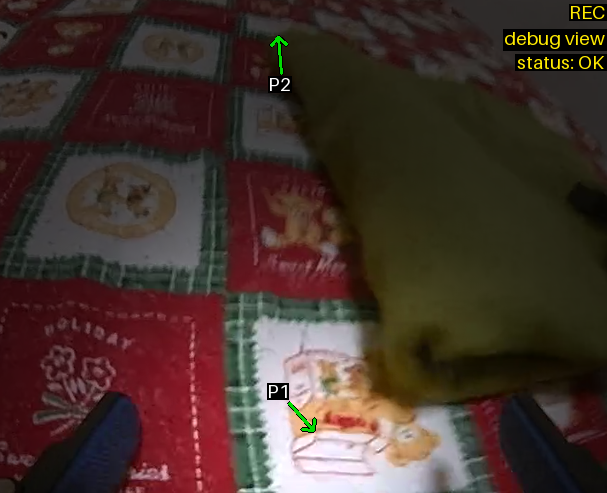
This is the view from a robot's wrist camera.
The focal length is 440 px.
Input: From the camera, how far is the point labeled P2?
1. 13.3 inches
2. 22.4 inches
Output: 1
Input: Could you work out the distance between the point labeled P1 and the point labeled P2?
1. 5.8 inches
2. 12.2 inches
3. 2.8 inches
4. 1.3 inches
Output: 2
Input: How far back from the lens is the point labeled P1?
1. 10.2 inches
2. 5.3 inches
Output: 2
